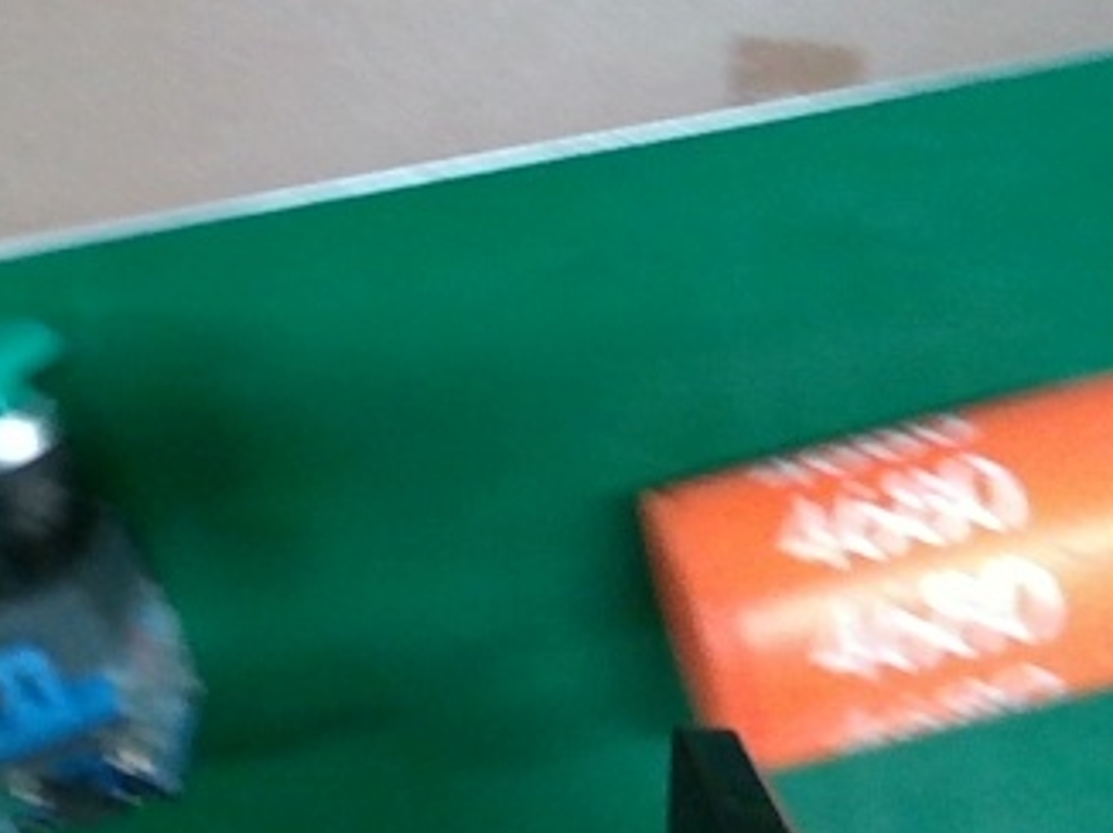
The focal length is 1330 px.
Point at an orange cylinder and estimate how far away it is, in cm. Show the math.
Pixel: (998, 558)
Endpoints: (922, 421), (994, 716)
Span in the image = √((994 - 922)² + (716 - 421)²) = 304 px
Physical span ≈ 4.7 cm
Depth = focal length × physical span / span in the image = 1330 × 4.7 / 304 = 20.6 cm
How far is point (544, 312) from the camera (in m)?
0.227
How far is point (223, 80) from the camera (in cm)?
29.5
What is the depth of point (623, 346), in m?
0.227
